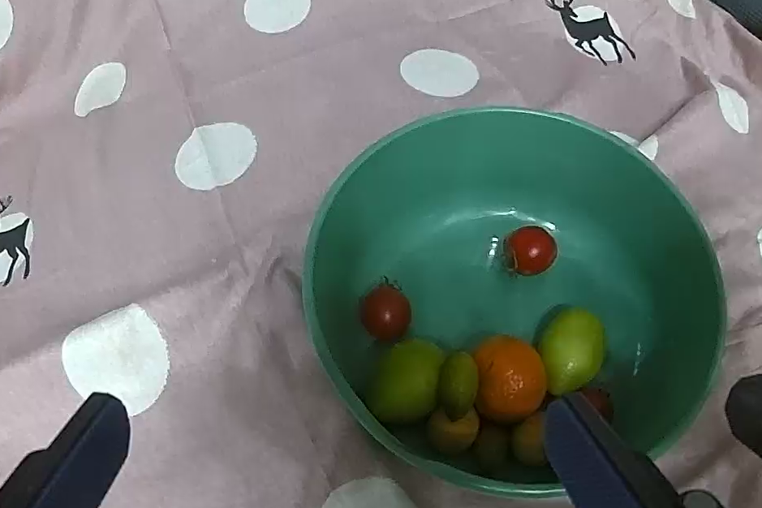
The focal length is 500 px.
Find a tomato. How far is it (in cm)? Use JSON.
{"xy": [383, 313], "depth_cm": 26.5}
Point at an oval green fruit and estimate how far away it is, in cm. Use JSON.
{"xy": [573, 342], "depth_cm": 23.1}
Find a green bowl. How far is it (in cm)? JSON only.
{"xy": [424, 211], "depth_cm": 29.7}
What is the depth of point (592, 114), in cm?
37.5
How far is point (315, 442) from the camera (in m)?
0.23
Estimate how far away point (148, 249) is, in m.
0.33
